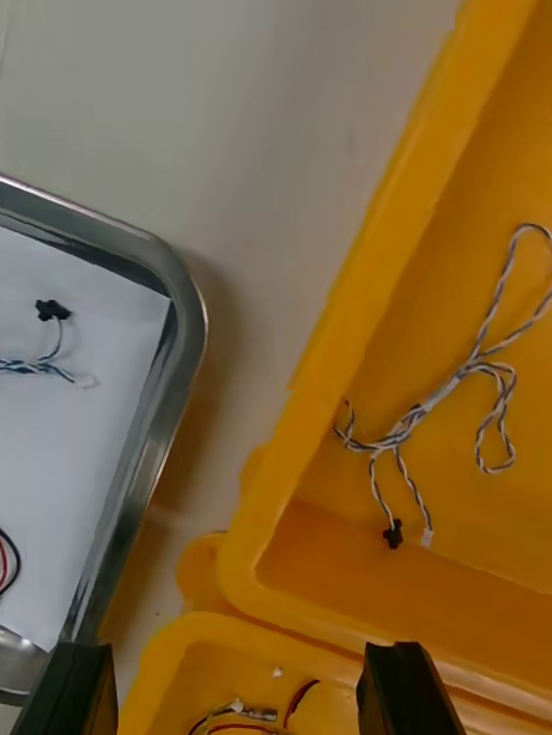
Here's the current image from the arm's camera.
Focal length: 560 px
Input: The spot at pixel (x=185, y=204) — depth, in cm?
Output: 23 centimeters
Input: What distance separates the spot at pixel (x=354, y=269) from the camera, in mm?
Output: 173 millimeters
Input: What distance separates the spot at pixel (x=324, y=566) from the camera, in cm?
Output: 23 centimeters
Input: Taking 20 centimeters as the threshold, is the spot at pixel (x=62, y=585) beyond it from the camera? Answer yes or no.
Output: Yes
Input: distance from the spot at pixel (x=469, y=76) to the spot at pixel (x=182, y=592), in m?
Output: 0.25 meters
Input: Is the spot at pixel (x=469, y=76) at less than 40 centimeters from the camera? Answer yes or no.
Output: Yes
